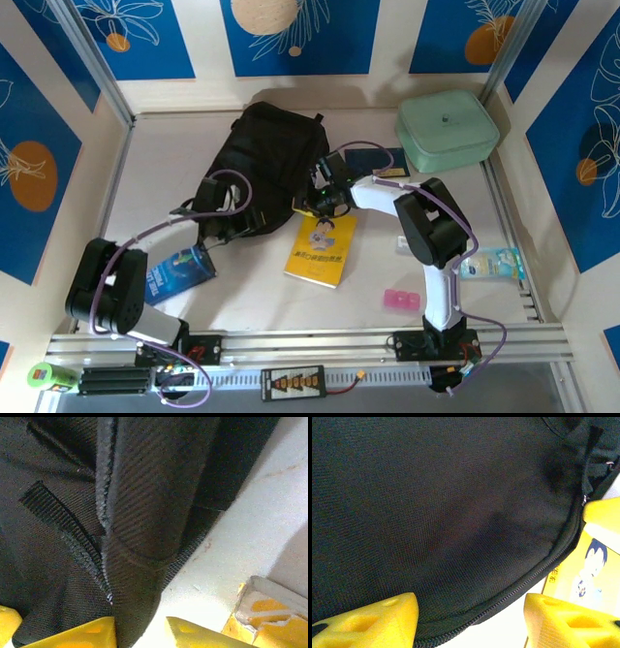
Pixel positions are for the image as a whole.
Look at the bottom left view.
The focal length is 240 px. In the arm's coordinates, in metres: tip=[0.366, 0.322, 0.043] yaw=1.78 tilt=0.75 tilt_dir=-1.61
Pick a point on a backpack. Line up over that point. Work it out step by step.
Backpack: at (146, 488)
Where the gripper would land: (144, 627)
Gap right in the picture: about 0.008 m
Gap up in the picture: about 0.054 m
Picture right, in the arm's axes = (cos(yaw), sin(yaw)) = (cos(1.78), sin(1.78)) = (-0.208, 0.978)
Picture up, in the arm's axes = (-sin(yaw), cos(yaw)) = (-0.978, -0.208)
Move = gap right * picture right + gap up * picture up = 0.008 * (-0.208, 0.978) + 0.054 * (-0.978, -0.208) = (-0.054, -0.003) m
New position = tip + move = (0.366, 0.322) + (-0.054, -0.003) = (0.312, 0.319) m
Distance to move = sqrt((-0.054)^2 + (-0.003)^2) = 0.054 m
Lined up before moving (within 0.02 m)? 0.054 >= 0.02, so no
